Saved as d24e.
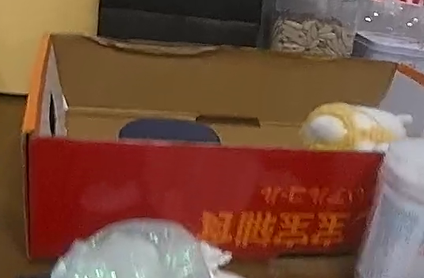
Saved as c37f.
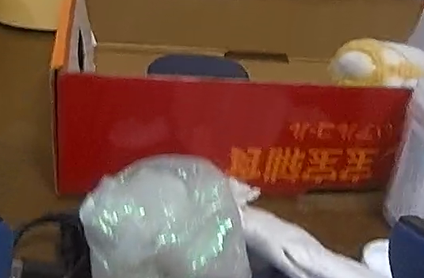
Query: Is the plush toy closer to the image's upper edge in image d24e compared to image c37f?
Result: no
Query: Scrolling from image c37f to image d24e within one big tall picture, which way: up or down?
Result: up
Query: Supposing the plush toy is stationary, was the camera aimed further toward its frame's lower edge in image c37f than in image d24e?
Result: yes
